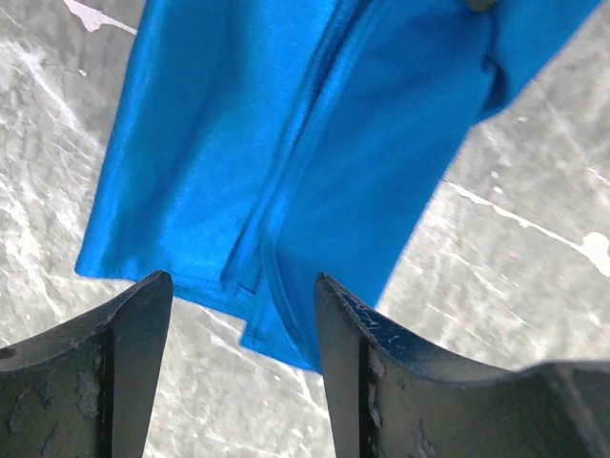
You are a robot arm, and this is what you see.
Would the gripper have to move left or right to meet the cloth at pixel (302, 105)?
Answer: I'm going with right.
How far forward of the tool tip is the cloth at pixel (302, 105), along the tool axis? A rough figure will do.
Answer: About 9 centimeters along the axis.
